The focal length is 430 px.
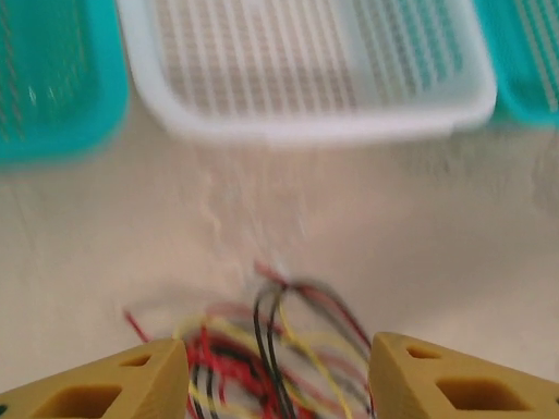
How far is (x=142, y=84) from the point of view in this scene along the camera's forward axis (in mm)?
194

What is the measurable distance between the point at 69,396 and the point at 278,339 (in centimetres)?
24.8

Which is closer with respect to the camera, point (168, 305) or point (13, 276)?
point (13, 276)

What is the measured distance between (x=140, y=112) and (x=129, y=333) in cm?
15.1

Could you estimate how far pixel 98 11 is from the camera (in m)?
0.193

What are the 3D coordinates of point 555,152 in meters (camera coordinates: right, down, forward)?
(0.339, -0.070, 0.522)

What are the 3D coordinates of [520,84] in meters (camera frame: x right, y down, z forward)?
(0.293, -0.153, 0.515)

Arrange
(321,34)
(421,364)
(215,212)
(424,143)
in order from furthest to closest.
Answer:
1. (424,143)
2. (321,34)
3. (215,212)
4. (421,364)

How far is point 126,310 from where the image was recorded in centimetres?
26.8

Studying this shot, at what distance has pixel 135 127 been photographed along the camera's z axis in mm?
295

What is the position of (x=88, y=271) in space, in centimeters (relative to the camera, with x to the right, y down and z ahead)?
(-11.9, 3.9, 26.3)

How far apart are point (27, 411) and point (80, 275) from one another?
21.5 centimetres

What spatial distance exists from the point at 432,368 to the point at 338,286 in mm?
270

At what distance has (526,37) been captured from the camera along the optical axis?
524mm

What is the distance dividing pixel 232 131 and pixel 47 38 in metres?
0.146

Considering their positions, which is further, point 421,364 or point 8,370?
point 8,370

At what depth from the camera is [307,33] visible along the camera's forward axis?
37.7 cm

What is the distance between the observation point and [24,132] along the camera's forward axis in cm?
26.0

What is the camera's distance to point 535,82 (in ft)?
1.695

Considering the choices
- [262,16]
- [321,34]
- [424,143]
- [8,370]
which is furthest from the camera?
[424,143]

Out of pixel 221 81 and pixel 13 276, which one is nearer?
pixel 13 276

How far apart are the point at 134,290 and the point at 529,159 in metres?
0.457

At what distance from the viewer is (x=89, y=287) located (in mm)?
261
